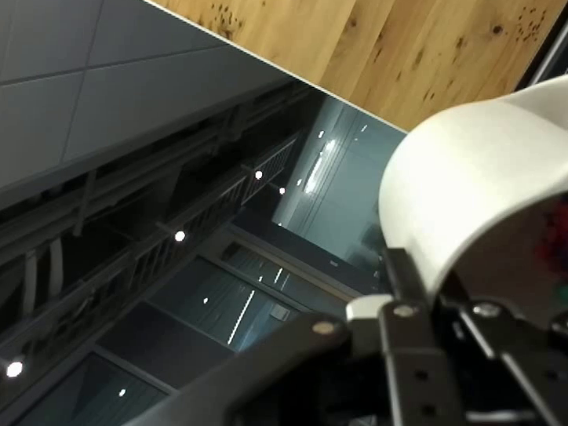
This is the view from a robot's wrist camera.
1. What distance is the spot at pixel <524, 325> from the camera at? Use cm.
12.0 cm.
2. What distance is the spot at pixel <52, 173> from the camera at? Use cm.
312.4 cm.
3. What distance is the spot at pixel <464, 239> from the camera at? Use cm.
13.7 cm.
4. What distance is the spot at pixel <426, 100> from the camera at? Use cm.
180.1 cm.
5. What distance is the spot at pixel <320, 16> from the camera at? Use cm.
181.1 cm.
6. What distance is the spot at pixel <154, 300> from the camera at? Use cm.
564.3 cm.
